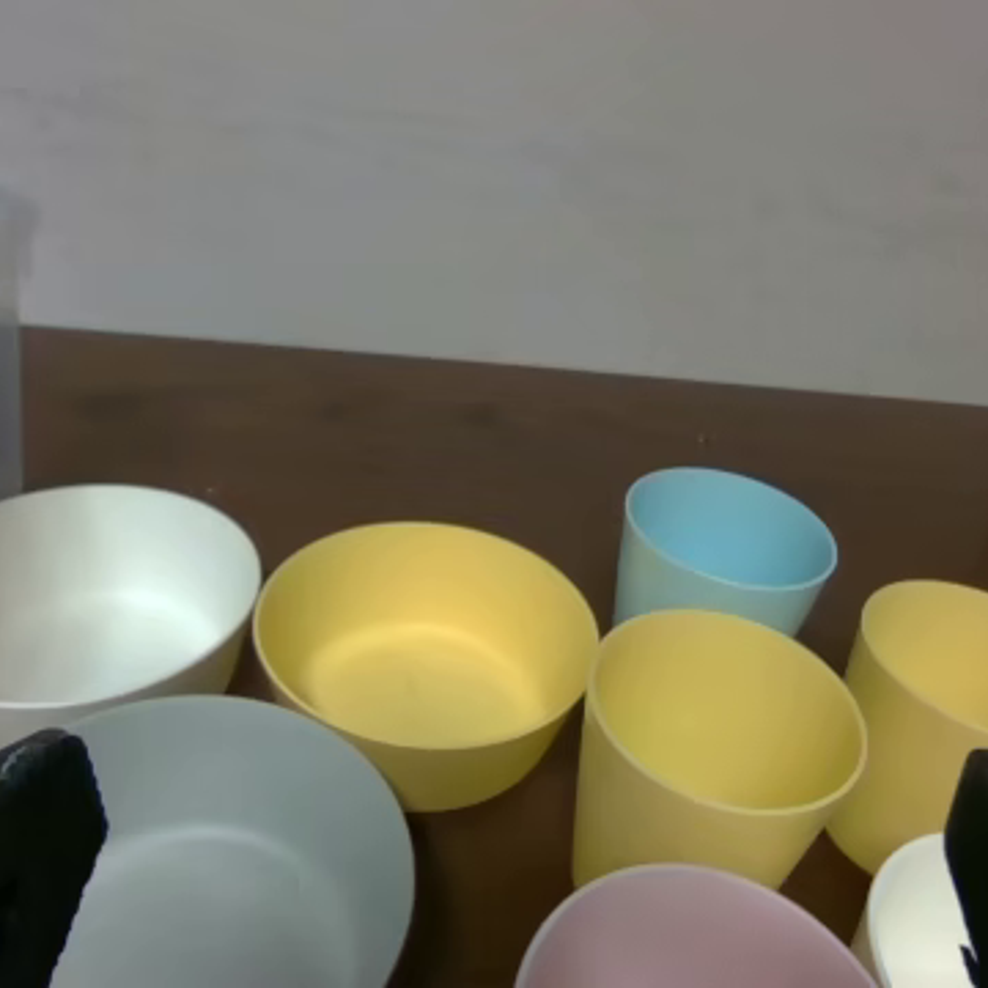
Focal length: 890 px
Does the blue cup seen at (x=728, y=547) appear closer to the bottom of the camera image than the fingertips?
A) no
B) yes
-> A
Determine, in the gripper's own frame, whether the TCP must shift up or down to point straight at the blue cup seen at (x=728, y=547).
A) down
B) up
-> A
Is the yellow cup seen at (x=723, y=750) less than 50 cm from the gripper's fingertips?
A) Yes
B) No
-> A
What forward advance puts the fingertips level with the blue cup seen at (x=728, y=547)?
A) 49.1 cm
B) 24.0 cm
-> B
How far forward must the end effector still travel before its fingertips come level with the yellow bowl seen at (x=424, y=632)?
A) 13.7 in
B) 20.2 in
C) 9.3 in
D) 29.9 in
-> C
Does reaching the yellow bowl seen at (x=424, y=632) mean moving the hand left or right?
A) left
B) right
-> A
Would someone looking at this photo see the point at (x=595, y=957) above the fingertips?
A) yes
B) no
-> B
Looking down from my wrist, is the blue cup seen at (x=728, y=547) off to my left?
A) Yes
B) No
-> B
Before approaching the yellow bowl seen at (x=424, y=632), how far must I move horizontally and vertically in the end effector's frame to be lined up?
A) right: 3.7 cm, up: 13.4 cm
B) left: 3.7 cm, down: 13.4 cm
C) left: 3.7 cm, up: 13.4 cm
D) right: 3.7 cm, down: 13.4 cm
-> B
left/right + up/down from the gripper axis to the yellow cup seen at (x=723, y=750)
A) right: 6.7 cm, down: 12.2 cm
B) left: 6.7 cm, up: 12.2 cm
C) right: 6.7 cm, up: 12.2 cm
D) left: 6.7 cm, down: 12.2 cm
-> A
